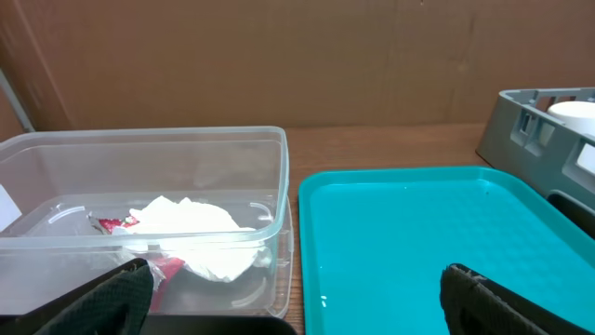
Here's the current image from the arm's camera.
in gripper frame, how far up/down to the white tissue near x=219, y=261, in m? 0.082 m down
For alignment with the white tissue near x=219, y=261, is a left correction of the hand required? Yes
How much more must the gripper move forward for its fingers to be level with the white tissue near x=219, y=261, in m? 0.094 m
